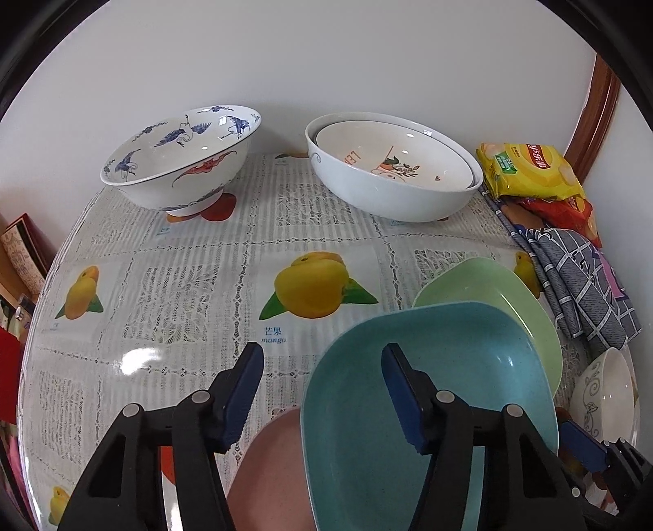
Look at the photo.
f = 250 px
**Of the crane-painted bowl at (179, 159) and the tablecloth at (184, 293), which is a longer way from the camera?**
Ranking the crane-painted bowl at (179, 159) and the tablecloth at (184, 293) by depth, the farther comes out as the crane-painted bowl.

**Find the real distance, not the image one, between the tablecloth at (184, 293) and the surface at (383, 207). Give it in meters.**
From the tablecloth at (184, 293) to the surface at (383, 207) it is 0.18 metres.

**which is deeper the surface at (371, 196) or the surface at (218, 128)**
Between the surface at (371, 196) and the surface at (218, 128), the object deeper in the scene is the surface at (218, 128).

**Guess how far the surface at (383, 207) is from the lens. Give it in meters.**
The surface at (383, 207) is at a depth of 0.21 metres.

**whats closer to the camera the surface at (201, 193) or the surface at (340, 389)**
Of the surface at (201, 193) and the surface at (340, 389), the one in front from the camera's view is the surface at (340, 389).

